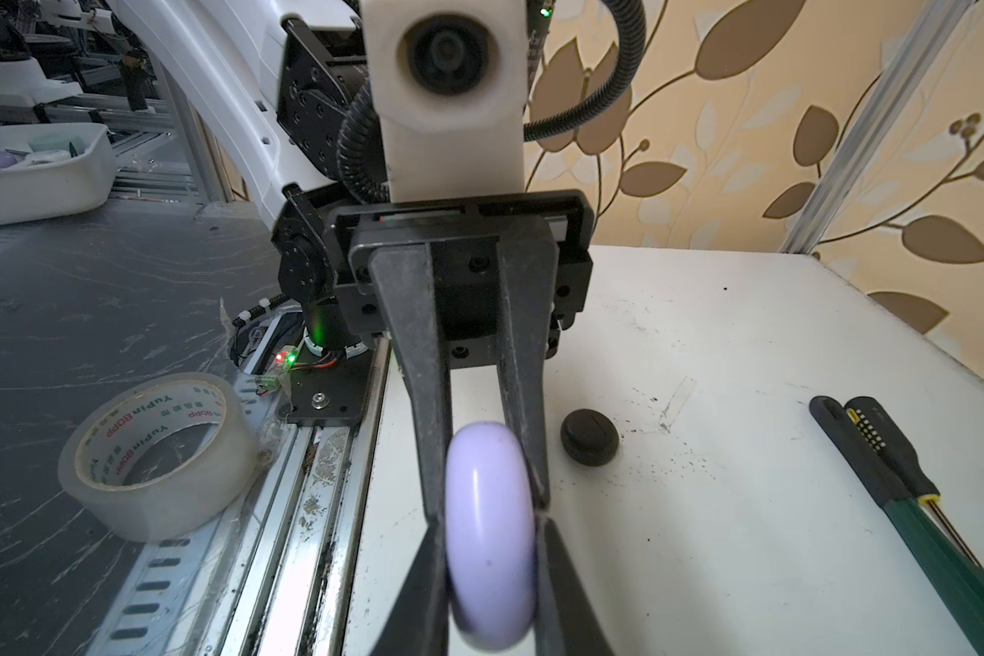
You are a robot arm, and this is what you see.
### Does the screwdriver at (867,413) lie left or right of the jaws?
right

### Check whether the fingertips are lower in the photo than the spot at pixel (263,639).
no

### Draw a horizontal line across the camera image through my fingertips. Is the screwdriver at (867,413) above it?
yes

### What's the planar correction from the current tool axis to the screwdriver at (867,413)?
0.356 m to the right, 0.137 m down

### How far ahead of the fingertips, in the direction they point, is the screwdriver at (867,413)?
approx. 0.226 m

